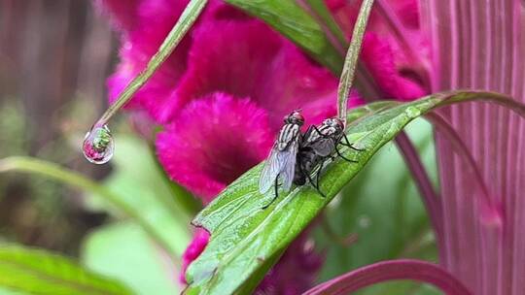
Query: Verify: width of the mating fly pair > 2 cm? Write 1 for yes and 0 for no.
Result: 0
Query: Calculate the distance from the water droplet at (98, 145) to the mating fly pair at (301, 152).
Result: Around 2.4 cm.
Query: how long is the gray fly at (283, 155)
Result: Estimated 1.0 cm.
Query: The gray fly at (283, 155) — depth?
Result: Approximately 14.0 cm.
